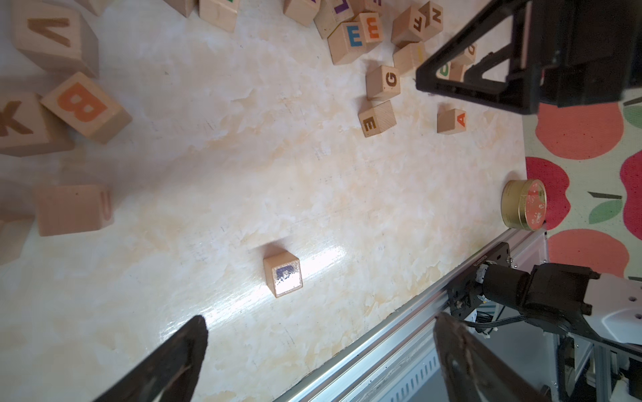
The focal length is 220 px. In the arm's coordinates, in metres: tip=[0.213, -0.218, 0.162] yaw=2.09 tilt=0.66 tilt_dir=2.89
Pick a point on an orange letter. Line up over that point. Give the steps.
Orange letter: at (90, 102)
Where the gripper would land: (246, 248)
Gap right in the picture ≈ -0.106 m
Gap up in the picture ≈ 0.109 m
Picture right, in the arm's axes = (cos(yaw), sin(yaw)) = (cos(2.09), sin(2.09)) = (-0.496, 0.868)
Picture up, in the arm's axes = (-sin(yaw), cos(yaw)) = (-0.868, -0.496)
Move = gap right × picture right + gap up × picture up = -0.106 × (-0.496, 0.868) + 0.109 × (-0.868, -0.496) = (-0.042, -0.146) m
New position = tip + move = (0.213, -0.218) + (-0.042, -0.146) = (0.171, -0.364) m
Length of the move = √((-0.042)² + (-0.146)²) = 0.152 m
Lined up before the move (within 0.02 m)? 0.152 ≥ 0.02, so no
